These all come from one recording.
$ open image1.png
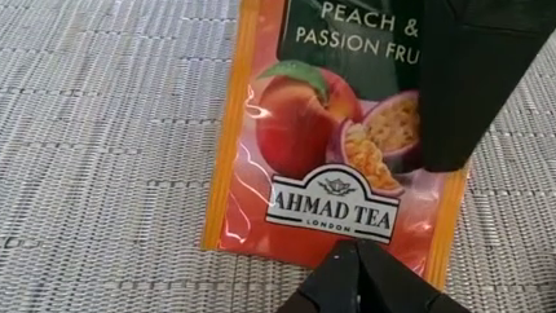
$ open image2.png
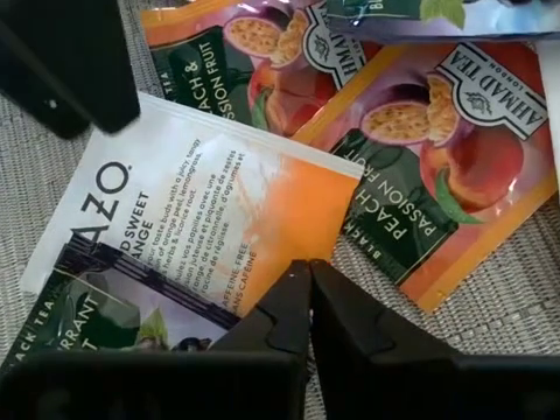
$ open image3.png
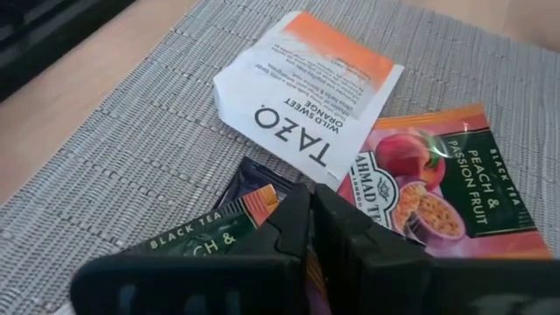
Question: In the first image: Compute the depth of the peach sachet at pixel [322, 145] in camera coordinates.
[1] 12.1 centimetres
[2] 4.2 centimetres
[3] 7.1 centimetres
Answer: 1

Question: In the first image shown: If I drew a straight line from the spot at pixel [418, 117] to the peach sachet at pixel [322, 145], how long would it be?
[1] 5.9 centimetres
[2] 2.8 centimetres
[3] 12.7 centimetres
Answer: 2

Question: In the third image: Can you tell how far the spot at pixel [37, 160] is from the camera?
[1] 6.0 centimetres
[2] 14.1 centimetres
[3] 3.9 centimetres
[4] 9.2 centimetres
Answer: 4

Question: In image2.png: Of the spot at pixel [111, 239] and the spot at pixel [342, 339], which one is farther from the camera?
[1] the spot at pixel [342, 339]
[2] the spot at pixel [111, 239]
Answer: 2

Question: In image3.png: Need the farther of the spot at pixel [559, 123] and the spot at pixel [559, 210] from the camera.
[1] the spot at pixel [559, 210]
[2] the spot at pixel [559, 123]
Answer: 2

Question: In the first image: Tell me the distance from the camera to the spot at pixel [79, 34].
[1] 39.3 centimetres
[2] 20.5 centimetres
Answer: 2

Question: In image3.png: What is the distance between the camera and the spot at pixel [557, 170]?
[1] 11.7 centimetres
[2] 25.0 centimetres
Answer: 1

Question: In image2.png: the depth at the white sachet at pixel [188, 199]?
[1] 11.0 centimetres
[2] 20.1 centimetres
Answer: 1

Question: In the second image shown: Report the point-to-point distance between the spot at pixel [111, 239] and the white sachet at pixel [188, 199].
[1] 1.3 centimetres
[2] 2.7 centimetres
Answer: 2

